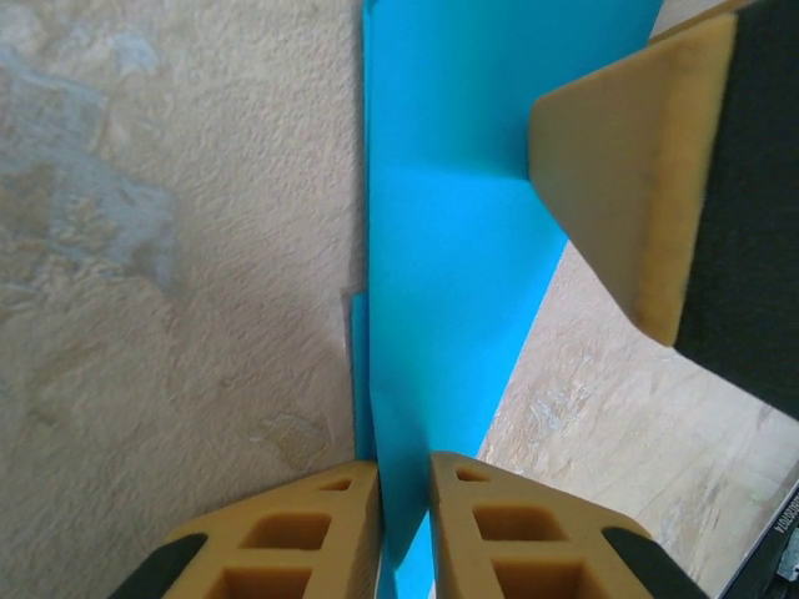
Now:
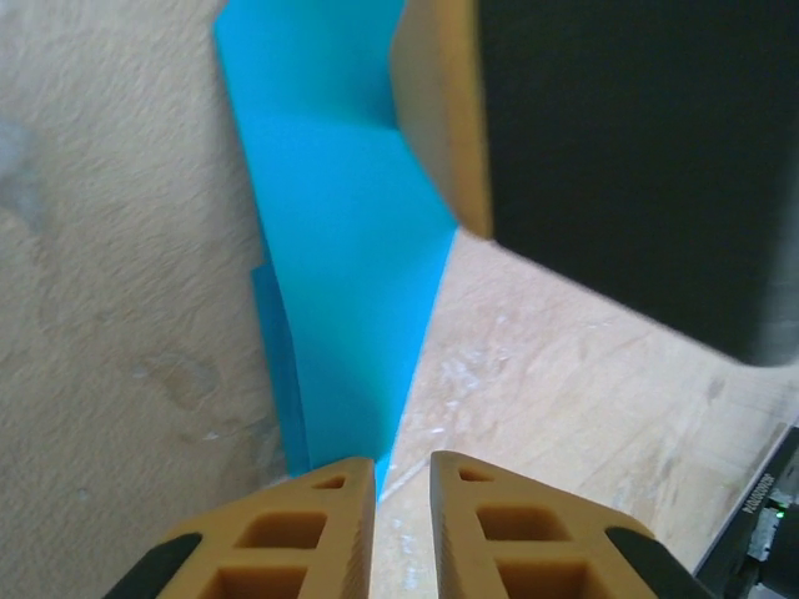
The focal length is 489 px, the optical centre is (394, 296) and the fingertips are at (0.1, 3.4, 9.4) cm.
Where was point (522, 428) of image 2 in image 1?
[592, 464]
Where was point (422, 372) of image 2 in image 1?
[512, 416]
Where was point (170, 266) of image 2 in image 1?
[292, 326]
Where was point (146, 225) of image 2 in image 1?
[273, 285]
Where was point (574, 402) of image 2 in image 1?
[641, 435]
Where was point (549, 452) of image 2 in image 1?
[613, 485]
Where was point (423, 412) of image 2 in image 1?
[508, 455]
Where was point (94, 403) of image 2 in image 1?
[212, 470]
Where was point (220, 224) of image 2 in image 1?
[342, 278]
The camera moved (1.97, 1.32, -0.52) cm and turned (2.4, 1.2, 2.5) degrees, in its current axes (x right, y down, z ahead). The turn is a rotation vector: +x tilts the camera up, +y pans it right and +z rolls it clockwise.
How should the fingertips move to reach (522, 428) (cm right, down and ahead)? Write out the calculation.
Same point in image 1: (592, 464)
Lens distortion: small
Without the rotation = (592, 464) rotated by (-2.4, -1.2, -2.5) degrees = (591, 477)
Parallax in x = 591 − 522 = 69 px
Pixels from centre = 591 − 394 = 197 px
Depth = (focal length × move right − pixels from centre × move ahead) ÷ parallax = (489 × 1.97 − 197 × (-0.52)) ÷ 69 = (963.33 − (-102.44)) ÷ 69 = 1065.77 ÷ 69 = 15.4 cm
Right of the camera = (x − centre x) × depth ÷ focal length = (522 − 394) × 15.4 ÷ 489 = 4.0 cm
Down from the camera = (y − centre y) × depth ÷ focal length = (428 − 296) × 15.4 ÷ 489 = 4.2 cm
From the fingertips = (right, down, depth) − fingertips = (4.0, 4.2, 15.4) − (0.1, 3.4, 9.4) = (3.9, 0.8, 6.0) cm
Between the fingers? no
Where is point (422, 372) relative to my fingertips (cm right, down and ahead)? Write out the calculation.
Same point in image 1: (512, 416)
Lens distortion: small
Without the rotation = (512, 416) rotated by (-2.4, -1.2, -2.5) degrees = (508, 432)
Parallax in x = 508 − 422 = 86 px
Pixels from centre = 508 − 394 = 114 px
Depth = (focal length × move right − pixels from centre × move ahead) ÷ parallax = (489 × 1.97 − 114 × (-0.52)) ÷ 86 = (963.33 − (-59.28)) ÷ 86 = 1022.61 ÷ 86 = 11.9 cm
Right of the camera = (x − centre x) × depth ÷ focal length = (422 − 394) × 11.9 ÷ 489 = 0.7 cm
Down from the camera = (y − centre y) × depth ÷ focal length = (372 − 296) × 11.9 ÷ 489 = 1.8 cm
From the fingertips = (right, down, depth) − fingertips = (0.7, 1.8, 11.9) − (0.1, 3.4, 9.4) = (0.6, -1.6, 2.5) cm
Between the fingers? no
